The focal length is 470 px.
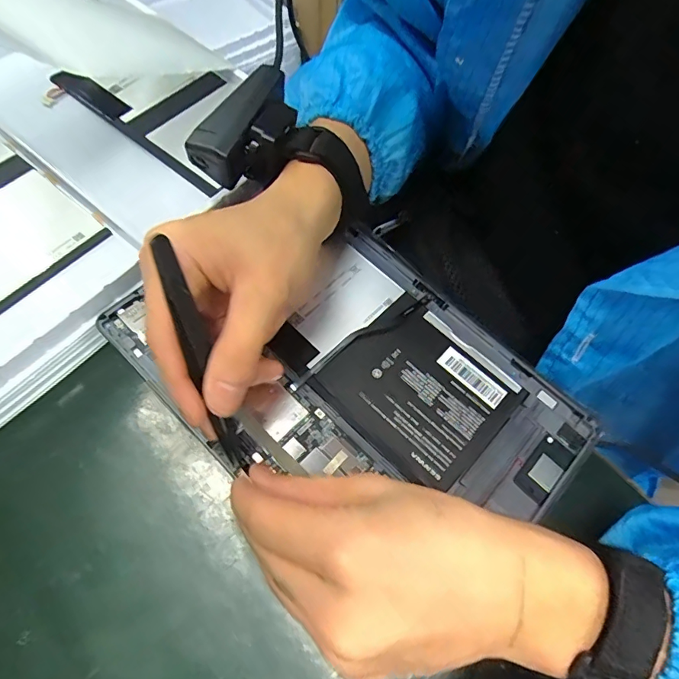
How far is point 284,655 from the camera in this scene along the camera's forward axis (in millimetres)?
233

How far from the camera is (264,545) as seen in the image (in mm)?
192

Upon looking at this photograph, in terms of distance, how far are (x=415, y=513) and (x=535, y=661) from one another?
0.265 ft

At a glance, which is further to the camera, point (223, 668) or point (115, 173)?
point (115, 173)

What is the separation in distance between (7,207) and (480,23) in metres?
0.314

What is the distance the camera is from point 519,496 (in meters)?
0.254

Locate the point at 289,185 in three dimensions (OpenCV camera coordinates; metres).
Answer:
(-0.028, -0.086, 0.261)

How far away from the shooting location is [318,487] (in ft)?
0.710

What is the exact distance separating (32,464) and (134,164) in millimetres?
223

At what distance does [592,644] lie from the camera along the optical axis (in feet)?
0.614

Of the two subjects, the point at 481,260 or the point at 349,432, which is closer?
the point at 349,432

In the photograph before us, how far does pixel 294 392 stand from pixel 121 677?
0.529 ft

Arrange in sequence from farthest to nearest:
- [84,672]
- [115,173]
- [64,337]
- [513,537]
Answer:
[115,173] > [64,337] > [84,672] > [513,537]

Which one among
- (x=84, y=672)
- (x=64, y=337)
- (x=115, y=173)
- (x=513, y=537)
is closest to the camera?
(x=513, y=537)

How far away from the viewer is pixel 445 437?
0.263m

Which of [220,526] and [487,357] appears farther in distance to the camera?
[487,357]

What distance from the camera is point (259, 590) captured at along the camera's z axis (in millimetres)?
246

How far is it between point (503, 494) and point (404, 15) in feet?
0.981

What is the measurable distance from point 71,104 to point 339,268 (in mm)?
244

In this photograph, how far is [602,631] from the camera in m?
0.187

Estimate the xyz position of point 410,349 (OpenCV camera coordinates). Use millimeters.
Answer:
(43, 6, 286)

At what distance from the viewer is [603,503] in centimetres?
28.1

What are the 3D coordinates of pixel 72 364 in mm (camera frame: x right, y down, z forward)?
(-164, 15, 285)
